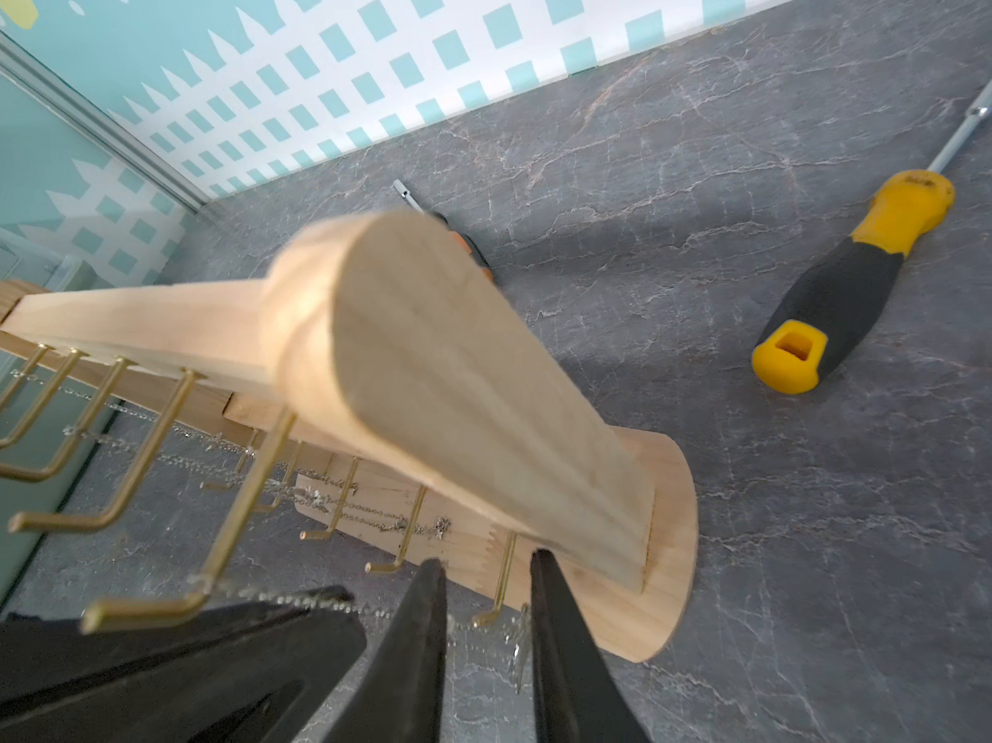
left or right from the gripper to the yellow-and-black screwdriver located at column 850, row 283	right
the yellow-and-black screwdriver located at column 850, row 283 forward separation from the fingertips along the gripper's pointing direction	10.9 centimetres
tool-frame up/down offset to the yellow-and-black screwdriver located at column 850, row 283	3.3 centimetres up
